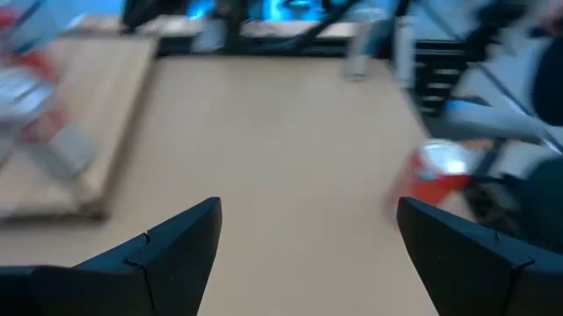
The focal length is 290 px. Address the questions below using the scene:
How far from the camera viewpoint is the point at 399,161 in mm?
504

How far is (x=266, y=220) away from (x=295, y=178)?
8.7 cm

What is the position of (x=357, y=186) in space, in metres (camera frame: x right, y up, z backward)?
(0.119, -0.041, -0.460)

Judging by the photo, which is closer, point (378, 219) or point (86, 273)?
point (86, 273)

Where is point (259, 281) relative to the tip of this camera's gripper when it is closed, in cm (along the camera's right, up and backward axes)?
(-4.1, -13.0, -24.1)

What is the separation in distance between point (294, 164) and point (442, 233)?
0.393 metres

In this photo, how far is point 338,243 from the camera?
1.307 feet

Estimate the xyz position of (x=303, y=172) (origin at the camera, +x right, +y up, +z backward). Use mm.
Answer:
(31, -19, -465)

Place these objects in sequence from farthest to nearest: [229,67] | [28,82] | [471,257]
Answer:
[229,67]
[28,82]
[471,257]

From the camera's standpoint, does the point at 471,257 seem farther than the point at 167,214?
No

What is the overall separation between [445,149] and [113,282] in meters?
0.371

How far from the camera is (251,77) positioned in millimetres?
614

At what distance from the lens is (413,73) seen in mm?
667

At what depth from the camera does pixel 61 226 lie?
365 mm

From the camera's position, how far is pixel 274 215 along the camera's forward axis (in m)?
0.409

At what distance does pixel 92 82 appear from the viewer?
0.519m

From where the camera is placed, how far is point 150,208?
1.297 feet

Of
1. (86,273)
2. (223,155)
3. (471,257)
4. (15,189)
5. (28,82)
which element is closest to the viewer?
(86,273)

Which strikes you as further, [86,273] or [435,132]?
[435,132]

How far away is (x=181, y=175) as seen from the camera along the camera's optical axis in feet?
1.430

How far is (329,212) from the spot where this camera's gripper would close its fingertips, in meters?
0.325

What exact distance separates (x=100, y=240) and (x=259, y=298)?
8.44 inches

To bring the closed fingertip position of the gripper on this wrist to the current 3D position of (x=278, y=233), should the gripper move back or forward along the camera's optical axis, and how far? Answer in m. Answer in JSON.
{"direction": "forward", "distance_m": 0.284}

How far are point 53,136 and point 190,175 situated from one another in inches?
6.87

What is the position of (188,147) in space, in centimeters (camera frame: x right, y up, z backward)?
(-15.8, 2.3, -47.2)

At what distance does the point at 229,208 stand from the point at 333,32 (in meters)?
0.540

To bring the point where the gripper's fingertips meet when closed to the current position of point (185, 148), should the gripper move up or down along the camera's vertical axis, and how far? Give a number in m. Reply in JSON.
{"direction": "up", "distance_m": 0.039}
